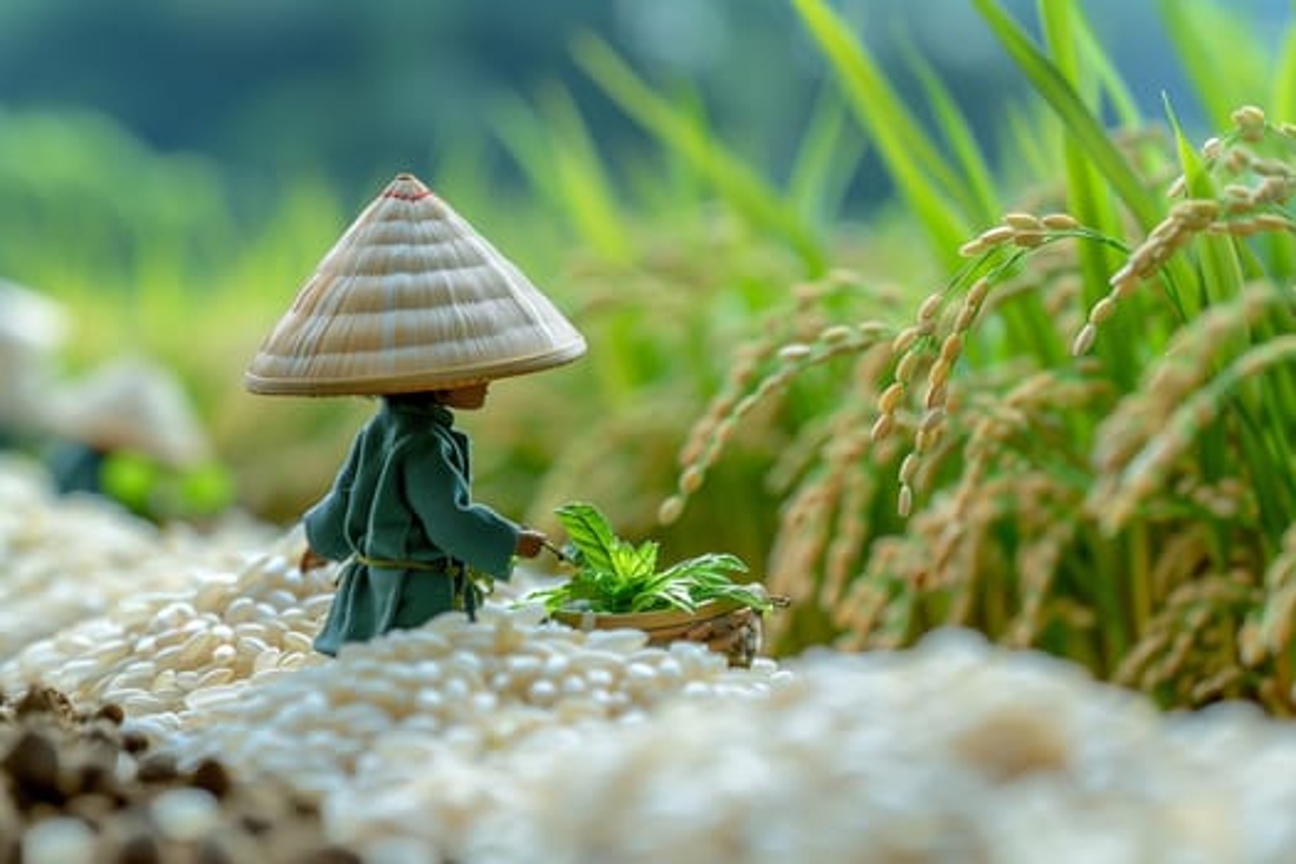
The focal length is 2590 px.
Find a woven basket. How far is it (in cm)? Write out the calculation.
Pixel: (687, 625)
Opposite edges: (554, 615), (761, 633)
Size in pixels = sqrt((761 - 554)^2 + (633 - 615)^2) = 208 px
Physical size ≈ 4.0 cm
Distance from the camera = focal length * physical size / size in pixels = 2590 * 4.0 / 208 = 49.8 cm
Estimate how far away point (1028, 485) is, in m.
0.556
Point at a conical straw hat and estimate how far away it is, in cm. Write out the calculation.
Pixel: (411, 309)
Opposite edges: (270, 334), (541, 294)
Size in pixels = sqrt((541 - 270)^2 + (334 - 294)^2) = 274 px
Physical size ≈ 5.0 cm
Distance from the camera = focal length * physical size / size in pixels = 2590 * 5.0 / 274 = 47.3 cm
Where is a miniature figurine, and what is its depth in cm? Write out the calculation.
Pixel: (418, 369)
Opposite edges: (398, 625), (418, 181)
Size in pixels = sqrt((418 - 398)^2 + (625 - 181)^2) = 444 px
Physical size ≈ 8.2 cm
Distance from the camera = focal length * physical size / size in pixels = 2590 * 8.2 / 444 = 47.8 cm
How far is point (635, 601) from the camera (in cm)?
49.9
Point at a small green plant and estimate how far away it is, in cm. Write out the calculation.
Pixel: (638, 573)
Opposite edges: (564, 554), (768, 601)
Size in pixels = sqrt((768 - 564)^2 + (601 - 554)^2) = 209 px
Physical size ≈ 4.1 cm
Distance from the camera = focal length * physical size / size in pixels = 2590 * 4.1 / 209 = 50.8 cm
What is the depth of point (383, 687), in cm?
45.0
